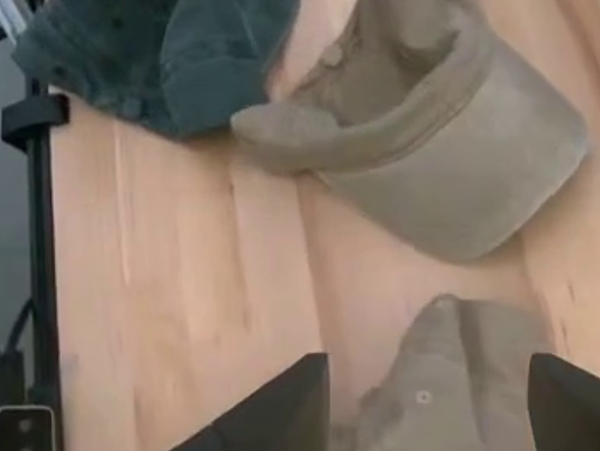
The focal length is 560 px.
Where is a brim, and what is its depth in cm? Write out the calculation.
Position in the image: (458, 193)
Endpoints: (386, 227), (557, 91)
Size in the image = √((557 − 386)² + (227 − 91)²) = 218 px
Physical size ≈ 13.4 cm
Depth = focal length × physical size / size in the image = 560 × 13.4 / 218 = 34.4 cm
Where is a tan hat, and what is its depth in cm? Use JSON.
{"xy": [423, 117], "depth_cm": 32.4}
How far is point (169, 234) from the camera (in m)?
0.404
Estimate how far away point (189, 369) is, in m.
0.378
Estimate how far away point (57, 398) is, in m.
0.391
